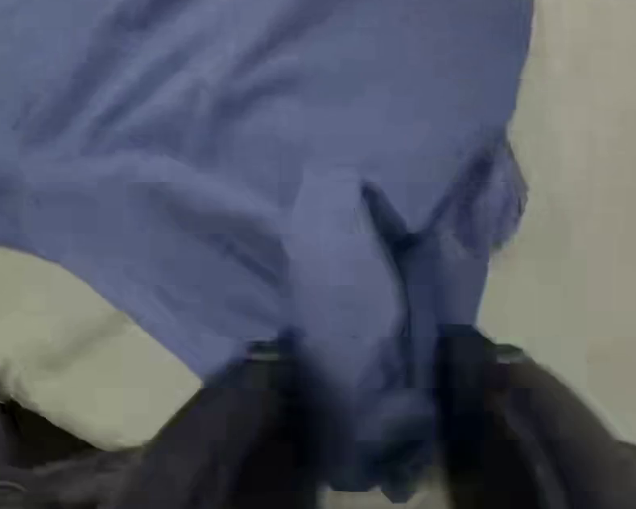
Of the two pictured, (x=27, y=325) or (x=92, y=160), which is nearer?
(x=92, y=160)

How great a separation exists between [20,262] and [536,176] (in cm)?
19.6

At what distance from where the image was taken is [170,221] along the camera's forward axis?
134 millimetres

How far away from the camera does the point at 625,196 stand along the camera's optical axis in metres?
0.120

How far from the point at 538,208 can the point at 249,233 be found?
0.280ft

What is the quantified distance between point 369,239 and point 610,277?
7.4 centimetres

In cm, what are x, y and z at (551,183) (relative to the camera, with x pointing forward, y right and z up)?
(12.9, 7.2, 2.0)

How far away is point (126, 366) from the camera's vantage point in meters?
0.155

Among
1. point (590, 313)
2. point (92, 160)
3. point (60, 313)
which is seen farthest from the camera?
point (60, 313)

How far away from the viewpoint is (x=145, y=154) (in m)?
0.139

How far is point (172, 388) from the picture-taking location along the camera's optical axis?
0.487ft

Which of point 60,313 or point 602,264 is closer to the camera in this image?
point 602,264

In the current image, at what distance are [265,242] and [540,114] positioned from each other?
0.324 ft

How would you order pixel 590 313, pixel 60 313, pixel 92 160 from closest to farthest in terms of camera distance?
pixel 590 313 → pixel 92 160 → pixel 60 313

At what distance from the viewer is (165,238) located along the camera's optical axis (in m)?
0.134

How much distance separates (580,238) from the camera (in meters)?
0.122

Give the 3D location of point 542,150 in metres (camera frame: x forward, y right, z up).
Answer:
(0.132, 0.072, 0.031)

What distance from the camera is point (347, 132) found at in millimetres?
123

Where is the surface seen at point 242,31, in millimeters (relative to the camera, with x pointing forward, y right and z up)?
(142, -28, 74)

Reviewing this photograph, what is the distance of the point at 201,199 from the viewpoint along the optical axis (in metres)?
0.131

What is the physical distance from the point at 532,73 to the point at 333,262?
9.8cm

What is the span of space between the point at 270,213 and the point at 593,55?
129mm

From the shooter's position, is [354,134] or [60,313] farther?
[60,313]
